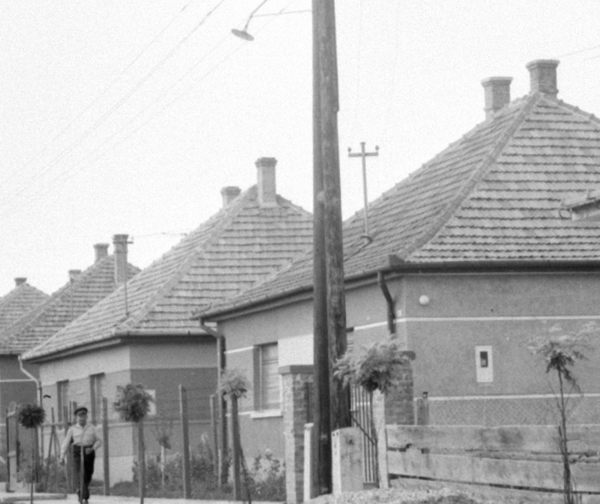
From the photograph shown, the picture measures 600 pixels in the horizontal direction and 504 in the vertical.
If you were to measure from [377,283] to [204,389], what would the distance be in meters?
12.7

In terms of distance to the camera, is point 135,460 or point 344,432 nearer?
point 344,432

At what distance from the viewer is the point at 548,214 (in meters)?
27.5

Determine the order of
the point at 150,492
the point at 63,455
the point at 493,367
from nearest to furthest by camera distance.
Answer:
1. the point at 493,367
2. the point at 150,492
3. the point at 63,455

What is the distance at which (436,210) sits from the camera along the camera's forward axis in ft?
90.1

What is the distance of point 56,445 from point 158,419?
551 centimetres

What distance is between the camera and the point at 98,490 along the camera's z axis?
1362 inches

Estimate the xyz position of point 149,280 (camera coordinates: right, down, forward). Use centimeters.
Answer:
(-427, 80, 4272)

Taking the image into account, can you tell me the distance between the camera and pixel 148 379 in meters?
37.3

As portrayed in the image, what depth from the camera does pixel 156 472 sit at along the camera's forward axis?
32714 mm

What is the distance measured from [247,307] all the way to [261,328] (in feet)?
1.79

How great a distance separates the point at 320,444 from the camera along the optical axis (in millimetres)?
19231

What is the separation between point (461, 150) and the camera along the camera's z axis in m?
31.3

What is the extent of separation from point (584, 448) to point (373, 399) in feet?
11.7

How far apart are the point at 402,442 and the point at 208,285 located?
20.9 m

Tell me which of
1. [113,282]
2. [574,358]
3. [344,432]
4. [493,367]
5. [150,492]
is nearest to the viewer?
[574,358]

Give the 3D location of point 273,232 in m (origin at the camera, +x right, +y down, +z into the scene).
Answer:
(-0.74, -0.53, 41.61)

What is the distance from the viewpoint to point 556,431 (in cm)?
1606

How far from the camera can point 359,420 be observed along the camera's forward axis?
66.2 ft

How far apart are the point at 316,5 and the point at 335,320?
4.16 meters

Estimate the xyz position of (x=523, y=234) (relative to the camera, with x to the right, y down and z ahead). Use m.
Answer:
(3.95, -0.31, 26.72)

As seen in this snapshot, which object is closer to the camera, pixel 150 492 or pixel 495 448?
pixel 495 448
